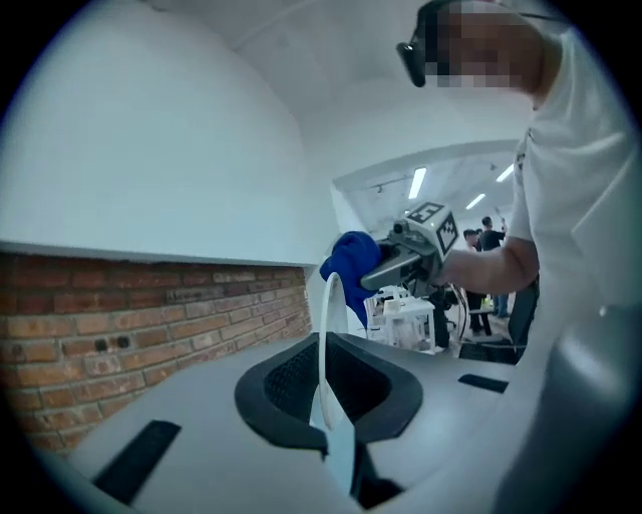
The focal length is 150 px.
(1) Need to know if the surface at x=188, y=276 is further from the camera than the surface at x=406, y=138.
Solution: No
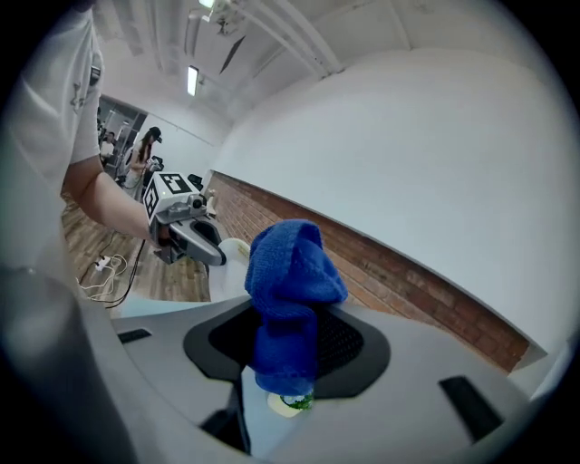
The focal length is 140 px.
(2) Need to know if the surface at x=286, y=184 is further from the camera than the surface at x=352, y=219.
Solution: Yes
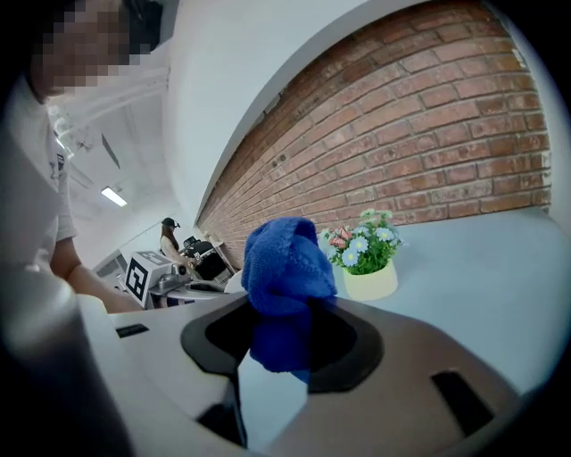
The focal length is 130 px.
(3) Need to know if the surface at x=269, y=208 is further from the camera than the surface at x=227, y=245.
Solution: No
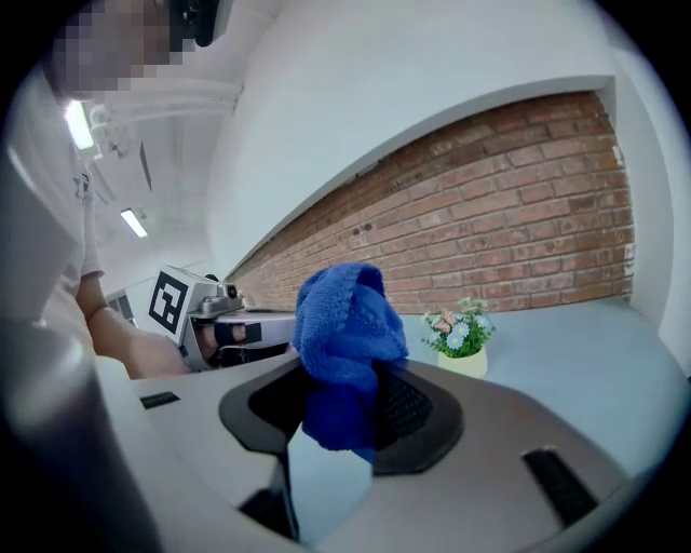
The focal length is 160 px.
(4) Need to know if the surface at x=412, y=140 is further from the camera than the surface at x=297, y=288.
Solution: No
